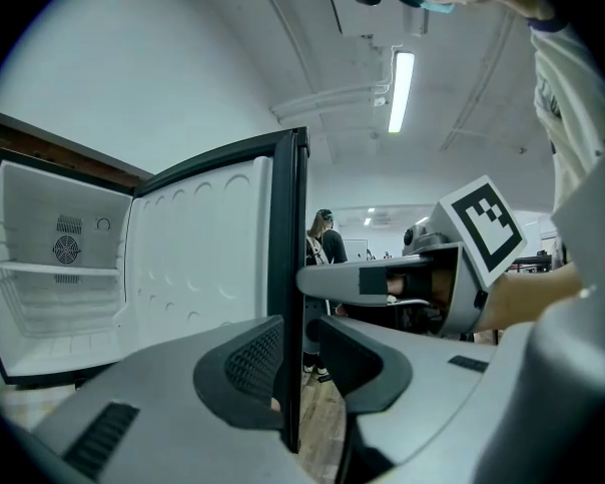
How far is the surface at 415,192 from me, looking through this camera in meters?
2.54 metres
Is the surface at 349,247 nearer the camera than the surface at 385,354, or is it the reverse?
the surface at 385,354
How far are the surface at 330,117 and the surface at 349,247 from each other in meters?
3.28 metres
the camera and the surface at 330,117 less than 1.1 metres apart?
no
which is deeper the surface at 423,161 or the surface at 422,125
the surface at 423,161
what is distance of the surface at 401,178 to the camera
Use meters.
2.60 metres
